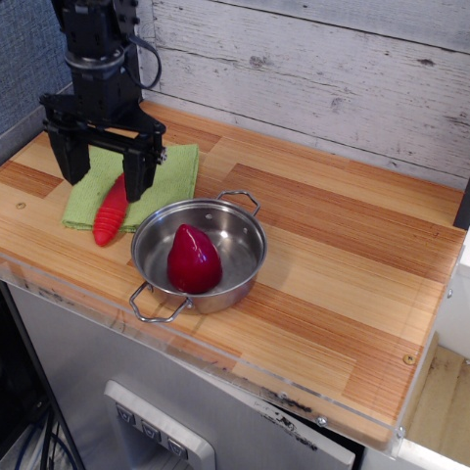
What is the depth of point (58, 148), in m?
0.453
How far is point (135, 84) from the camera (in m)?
0.440
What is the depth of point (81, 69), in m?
0.390
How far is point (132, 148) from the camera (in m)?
0.426
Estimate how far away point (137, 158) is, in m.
0.426
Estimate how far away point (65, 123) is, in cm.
44.9
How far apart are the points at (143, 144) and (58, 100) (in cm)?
7.6
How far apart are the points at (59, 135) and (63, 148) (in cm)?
1.1
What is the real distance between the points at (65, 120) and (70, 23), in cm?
8.6
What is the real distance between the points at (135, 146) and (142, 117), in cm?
2.2
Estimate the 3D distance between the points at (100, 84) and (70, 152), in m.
0.077
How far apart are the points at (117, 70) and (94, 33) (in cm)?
3.3
